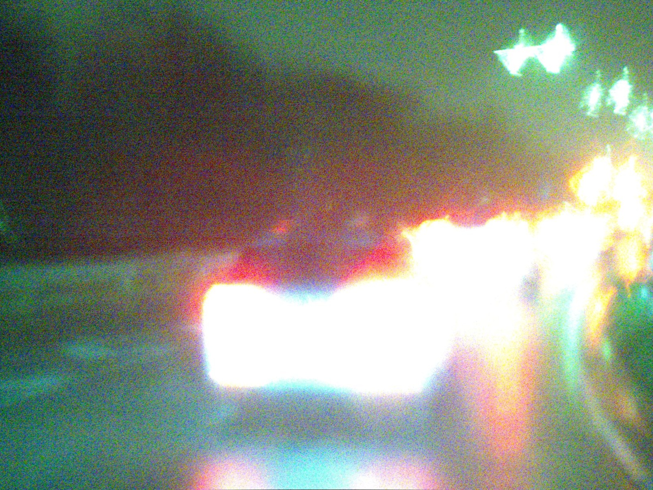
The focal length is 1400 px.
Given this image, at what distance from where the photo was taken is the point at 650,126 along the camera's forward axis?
195 ft

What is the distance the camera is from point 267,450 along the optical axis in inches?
378

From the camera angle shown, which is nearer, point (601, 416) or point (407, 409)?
point (407, 409)

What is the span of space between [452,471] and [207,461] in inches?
61.9

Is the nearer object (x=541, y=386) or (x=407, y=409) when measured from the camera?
(x=407, y=409)

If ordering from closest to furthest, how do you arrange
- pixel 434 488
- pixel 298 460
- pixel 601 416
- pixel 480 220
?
pixel 434 488
pixel 298 460
pixel 601 416
pixel 480 220

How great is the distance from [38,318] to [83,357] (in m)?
10.0

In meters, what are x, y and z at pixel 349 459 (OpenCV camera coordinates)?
(0.15, 1.40, 9.21)

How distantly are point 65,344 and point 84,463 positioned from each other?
331 inches

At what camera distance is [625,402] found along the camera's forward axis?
38.9 feet

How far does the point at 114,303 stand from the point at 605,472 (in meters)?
20.1

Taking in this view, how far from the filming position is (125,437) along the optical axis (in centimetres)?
987

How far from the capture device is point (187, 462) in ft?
29.5

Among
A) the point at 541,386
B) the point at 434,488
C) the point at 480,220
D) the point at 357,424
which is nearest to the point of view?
the point at 434,488

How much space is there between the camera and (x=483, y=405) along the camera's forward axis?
1177cm

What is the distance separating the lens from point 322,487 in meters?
8.30

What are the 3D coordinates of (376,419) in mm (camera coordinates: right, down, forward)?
(351, 1208, 9749)

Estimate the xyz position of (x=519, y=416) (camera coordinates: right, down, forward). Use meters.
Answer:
(1.52, 1.34, 11.07)

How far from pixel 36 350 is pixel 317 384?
7.43 meters

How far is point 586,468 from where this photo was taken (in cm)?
872

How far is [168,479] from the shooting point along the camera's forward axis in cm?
832

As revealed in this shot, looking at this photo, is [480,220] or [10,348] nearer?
[10,348]

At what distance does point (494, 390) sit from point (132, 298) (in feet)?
52.9
